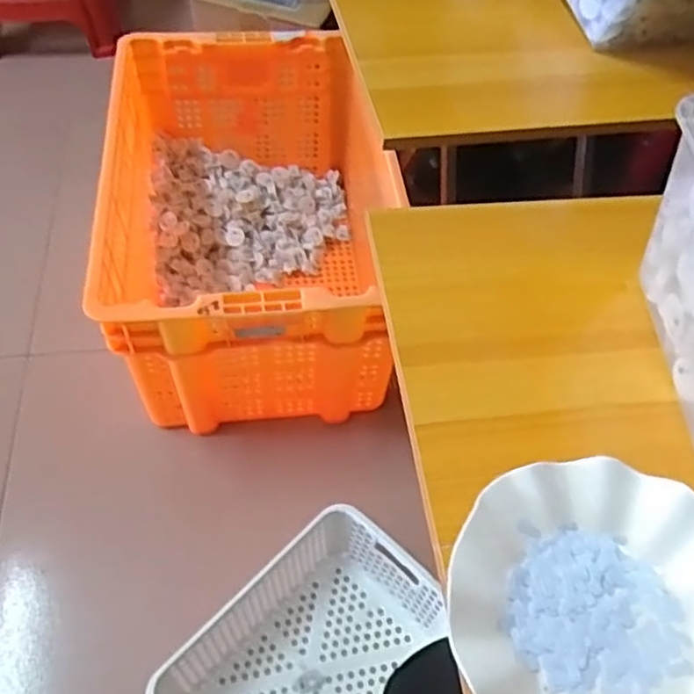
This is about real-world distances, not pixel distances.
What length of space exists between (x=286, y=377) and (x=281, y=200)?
16.33 inches

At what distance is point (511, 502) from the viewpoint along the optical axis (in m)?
0.41

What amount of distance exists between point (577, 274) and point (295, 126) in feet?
2.61

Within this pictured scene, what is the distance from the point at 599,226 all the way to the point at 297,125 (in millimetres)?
768

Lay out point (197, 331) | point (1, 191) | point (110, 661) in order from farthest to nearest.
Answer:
point (1, 191)
point (110, 661)
point (197, 331)

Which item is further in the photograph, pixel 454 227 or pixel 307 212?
pixel 307 212

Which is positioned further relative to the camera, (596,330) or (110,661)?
(110,661)

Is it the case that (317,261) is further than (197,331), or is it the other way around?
(317,261)

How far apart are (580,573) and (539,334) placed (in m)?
0.19

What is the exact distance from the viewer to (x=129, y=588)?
0.95m

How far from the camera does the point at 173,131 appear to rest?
1187 mm

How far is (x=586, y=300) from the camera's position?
540 millimetres

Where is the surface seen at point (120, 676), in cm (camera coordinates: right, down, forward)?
(-30.7, 44.8, 91.7)

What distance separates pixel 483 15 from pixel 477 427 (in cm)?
64.2

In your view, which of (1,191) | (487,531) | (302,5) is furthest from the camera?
(1,191)

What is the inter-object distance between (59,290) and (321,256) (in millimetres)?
448

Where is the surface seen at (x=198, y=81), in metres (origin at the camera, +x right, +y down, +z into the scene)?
(-0.242, -0.434, 1.103)

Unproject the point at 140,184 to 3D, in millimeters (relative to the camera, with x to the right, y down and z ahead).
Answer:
(-347, -273, 1136)

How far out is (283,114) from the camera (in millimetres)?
1195

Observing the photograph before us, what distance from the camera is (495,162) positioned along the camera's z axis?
1219mm

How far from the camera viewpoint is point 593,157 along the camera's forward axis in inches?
40.18

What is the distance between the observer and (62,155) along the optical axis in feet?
4.61

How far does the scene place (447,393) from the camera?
18.89 inches
